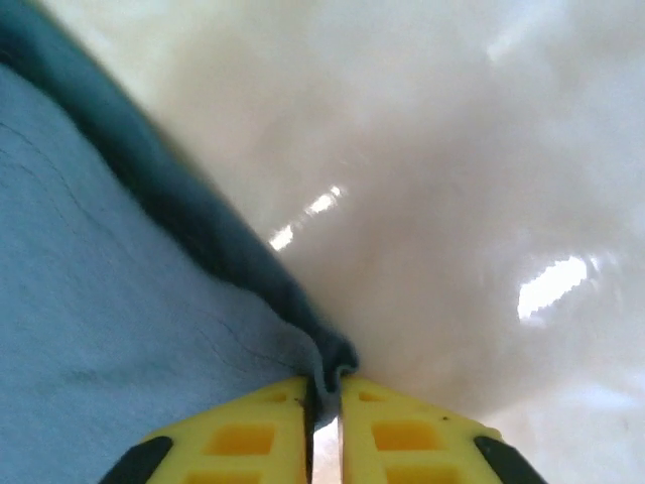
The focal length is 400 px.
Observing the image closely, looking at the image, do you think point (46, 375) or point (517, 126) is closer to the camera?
point (517, 126)

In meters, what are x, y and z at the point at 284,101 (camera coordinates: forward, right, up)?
(0.077, -0.007, 0.028)

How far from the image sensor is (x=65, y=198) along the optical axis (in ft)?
0.278

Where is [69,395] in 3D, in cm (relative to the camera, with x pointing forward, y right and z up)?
(10.0, -6.5, -3.8)

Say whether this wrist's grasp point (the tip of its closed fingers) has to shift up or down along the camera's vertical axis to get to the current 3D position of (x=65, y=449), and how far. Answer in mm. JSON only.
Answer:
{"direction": "down", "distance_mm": 20}

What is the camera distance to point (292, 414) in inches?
2.80

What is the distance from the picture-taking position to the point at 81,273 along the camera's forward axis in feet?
0.291

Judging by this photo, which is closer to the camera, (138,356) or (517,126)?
(517,126)

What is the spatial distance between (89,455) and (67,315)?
0.143 ft

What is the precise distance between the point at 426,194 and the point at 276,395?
0.050 meters

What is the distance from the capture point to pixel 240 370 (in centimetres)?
9.0

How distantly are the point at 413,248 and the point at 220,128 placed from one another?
4.6cm

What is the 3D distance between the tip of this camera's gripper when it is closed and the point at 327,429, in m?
0.009

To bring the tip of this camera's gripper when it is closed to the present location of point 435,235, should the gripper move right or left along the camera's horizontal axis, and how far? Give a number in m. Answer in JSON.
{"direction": "right", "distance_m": 0.022}

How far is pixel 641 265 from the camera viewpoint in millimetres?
74

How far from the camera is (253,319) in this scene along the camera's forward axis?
0.087 meters

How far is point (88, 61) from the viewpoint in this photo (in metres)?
0.079

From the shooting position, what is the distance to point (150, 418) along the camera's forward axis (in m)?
0.099

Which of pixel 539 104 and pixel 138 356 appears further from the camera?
pixel 138 356

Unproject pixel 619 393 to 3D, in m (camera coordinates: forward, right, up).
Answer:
(0.082, 0.062, -0.031)

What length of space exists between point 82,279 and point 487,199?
0.291 ft

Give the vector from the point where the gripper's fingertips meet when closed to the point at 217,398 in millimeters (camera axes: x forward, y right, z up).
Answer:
(0, -26, -1)

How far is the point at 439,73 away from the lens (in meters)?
0.071
